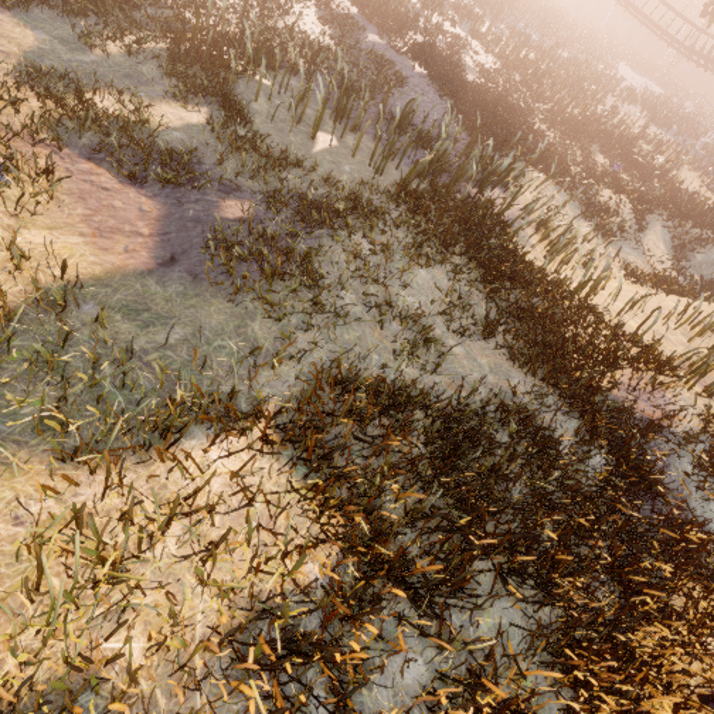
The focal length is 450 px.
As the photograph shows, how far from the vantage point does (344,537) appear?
151 inches

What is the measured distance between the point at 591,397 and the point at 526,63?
2797 cm

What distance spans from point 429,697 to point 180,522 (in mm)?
2239

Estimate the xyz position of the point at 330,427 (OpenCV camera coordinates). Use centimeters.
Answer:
(-26, 72, 464)

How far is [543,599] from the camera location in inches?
198

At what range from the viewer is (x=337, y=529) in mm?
4080

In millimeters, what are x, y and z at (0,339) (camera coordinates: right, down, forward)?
(-3124, -156, 4023)

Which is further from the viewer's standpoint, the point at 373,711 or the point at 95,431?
the point at 95,431

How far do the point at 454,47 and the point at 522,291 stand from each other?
18.4m

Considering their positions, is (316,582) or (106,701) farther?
(316,582)

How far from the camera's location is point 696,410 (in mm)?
8365

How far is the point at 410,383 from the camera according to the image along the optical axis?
6.34 metres

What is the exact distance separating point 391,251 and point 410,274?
0.54 meters

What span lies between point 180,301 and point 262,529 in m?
2.98

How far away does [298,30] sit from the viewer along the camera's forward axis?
1395 cm

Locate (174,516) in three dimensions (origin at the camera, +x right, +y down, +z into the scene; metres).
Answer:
(-1.41, 1.23, 3.53)

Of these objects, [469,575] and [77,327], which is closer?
[469,575]

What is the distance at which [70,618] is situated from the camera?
9.10ft

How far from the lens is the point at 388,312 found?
7117 mm

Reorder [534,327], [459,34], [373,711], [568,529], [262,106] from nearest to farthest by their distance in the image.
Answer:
[373,711] → [568,529] → [534,327] → [262,106] → [459,34]

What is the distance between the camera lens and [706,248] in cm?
1829

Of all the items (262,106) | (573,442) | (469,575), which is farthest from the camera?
(262,106)

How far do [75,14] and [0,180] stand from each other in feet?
18.6
